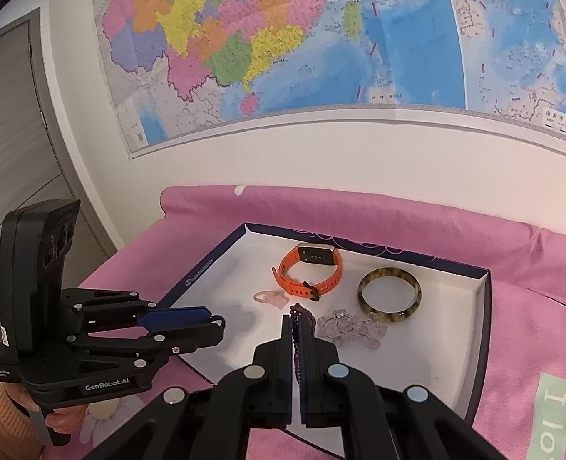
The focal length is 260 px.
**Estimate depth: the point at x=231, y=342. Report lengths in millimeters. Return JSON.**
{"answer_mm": 221}

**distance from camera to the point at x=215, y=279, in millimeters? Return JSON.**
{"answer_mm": 298}

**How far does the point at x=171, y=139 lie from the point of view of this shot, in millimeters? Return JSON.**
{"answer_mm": 485}

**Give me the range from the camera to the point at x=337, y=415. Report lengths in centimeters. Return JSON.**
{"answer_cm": 5.8}

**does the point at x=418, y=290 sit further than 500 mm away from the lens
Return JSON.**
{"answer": false}

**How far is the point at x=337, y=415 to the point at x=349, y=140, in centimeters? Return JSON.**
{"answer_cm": 29.0}

